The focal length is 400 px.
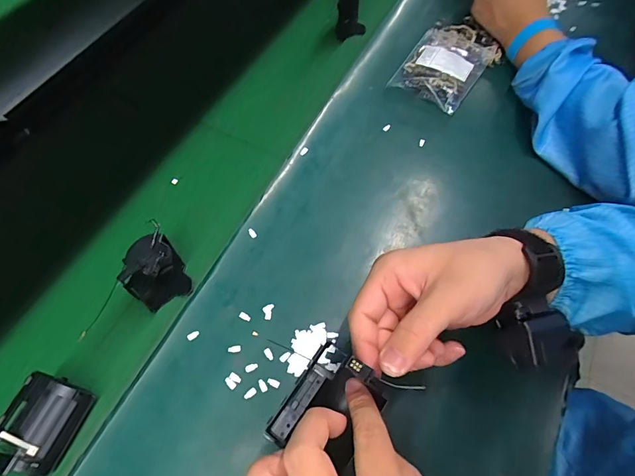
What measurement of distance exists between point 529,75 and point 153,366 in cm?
52.4

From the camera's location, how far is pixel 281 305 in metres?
0.379

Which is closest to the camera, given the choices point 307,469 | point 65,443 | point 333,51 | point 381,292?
point 307,469

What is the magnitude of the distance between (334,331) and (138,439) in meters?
0.184

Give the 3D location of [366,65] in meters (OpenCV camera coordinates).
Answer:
(0.067, -0.234, 0.537)

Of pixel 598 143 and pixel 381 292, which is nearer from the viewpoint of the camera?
pixel 381 292

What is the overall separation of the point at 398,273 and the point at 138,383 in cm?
24.0

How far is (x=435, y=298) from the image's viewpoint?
0.818ft

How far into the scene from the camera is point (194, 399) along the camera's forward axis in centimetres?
33.7

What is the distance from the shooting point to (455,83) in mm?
499

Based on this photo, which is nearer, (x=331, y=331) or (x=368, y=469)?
(x=368, y=469)

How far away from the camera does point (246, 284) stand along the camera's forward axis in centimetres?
38.6

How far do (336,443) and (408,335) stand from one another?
8.0cm

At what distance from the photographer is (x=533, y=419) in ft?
1.110

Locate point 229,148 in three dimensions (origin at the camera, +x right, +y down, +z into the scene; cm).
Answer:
(-10.8, -11.0, 48.3)

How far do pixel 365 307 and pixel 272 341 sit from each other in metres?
0.124

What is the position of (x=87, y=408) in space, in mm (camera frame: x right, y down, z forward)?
(-186, 139, 321)

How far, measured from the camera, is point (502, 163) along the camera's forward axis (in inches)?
18.58

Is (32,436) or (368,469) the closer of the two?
(368,469)

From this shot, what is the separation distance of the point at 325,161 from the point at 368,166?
0.051 meters

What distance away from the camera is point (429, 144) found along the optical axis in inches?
18.75

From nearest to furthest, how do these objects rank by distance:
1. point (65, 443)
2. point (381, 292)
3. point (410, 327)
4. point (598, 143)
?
1. point (410, 327)
2. point (381, 292)
3. point (65, 443)
4. point (598, 143)

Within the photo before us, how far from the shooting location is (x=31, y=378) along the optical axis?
0.307 meters
